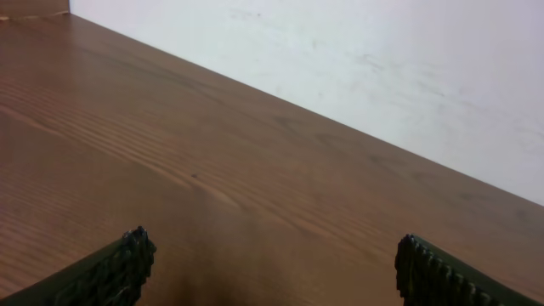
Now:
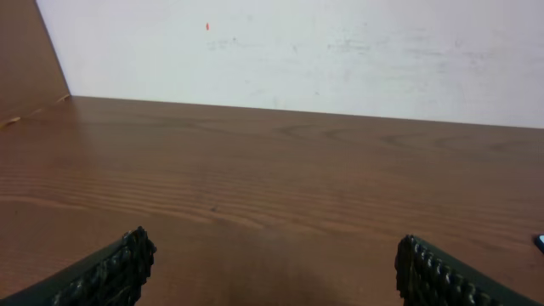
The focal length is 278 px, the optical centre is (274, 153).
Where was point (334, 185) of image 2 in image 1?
[314, 187]
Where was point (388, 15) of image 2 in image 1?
[410, 43]
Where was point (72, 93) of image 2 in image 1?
[72, 12]
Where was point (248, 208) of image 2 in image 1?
[228, 184]
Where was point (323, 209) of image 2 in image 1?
[298, 206]
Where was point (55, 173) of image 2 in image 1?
[37, 90]
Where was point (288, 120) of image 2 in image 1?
[286, 111]
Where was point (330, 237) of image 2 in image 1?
[299, 234]
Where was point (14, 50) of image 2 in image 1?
out of view
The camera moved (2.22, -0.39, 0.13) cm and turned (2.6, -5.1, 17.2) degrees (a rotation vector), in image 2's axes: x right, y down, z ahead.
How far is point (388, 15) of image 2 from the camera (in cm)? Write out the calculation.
Same point in image 1: (410, 43)
Lens distortion: small
Without the rotation = (410, 43) rotated by (-2.6, 5.1, -17.2) degrees = (400, 13)
Parallax in x = 400 - 388 = 12 px
Pixels from centre = 400 - 274 = 126 px
Depth = (focal length × move right - pixels from centre × move ahead) / parallax = (278 × 2.22 - 126 × 0.13) / 12 = (617.16 - 16.38) / 12 = 600.78 / 12 = 50.1 cm
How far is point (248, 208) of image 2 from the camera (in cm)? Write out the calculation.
Same point in image 1: (228, 184)
Lens distortion: small
Without the rotation = (228, 184) rotated by (-2.6, 5.1, -17.2) degrees = (266, 205)
Parallax in x = 266 - 248 = 18 px
Pixels from centre = 266 - 274 = -8 px
Depth = (focal length × move right - pixels from centre × move ahead) / parallax = (278 × 2.22 - (-8) × 0.13) / 18 = (617.16 - (-1.04)) / 18 = 618.2 / 18 = 34.3 cm
